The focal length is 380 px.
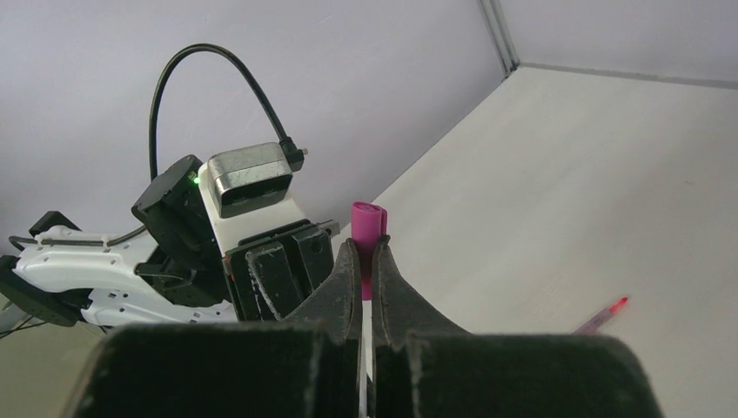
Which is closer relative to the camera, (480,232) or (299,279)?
(299,279)

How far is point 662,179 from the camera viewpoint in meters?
0.498

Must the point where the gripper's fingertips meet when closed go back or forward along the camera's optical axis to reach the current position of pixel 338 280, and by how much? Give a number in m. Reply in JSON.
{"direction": "back", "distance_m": 0.047}

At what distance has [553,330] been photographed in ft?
1.475

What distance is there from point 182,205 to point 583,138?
1.995 feet

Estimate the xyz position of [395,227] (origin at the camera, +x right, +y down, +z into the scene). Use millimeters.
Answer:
(45, 35, 723)

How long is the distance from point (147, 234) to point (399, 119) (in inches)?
23.45

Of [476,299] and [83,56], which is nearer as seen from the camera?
[476,299]

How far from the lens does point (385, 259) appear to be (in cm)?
12.2

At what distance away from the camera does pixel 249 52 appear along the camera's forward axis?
663 mm

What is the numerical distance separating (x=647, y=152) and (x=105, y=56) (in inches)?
32.66

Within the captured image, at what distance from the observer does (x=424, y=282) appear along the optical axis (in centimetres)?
60.1

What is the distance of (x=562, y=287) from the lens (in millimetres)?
477

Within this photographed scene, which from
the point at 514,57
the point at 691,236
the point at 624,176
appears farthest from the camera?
the point at 514,57

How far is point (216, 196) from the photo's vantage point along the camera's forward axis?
209mm

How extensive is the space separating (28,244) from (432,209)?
1.884 feet

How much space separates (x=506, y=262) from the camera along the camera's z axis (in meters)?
0.544

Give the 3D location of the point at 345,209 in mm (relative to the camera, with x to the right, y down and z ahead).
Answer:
(-61, 0, 874)

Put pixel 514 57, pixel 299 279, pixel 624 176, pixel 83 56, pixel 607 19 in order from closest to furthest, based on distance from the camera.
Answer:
pixel 299 279 → pixel 624 176 → pixel 83 56 → pixel 607 19 → pixel 514 57

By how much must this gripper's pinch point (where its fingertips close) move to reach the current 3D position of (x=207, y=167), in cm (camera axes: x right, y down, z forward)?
(-9.0, -4.0, 6.0)

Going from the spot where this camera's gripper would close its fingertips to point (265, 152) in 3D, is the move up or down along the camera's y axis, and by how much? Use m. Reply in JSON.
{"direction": "up", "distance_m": 0.049}

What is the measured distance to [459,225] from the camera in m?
0.637

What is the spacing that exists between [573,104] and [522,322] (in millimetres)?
433

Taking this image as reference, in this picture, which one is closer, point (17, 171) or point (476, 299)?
point (476, 299)

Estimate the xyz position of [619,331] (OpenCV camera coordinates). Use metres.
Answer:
(0.273, 0.135, 0.411)

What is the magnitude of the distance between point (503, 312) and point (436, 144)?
438 millimetres

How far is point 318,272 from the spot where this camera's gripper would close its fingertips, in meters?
0.094
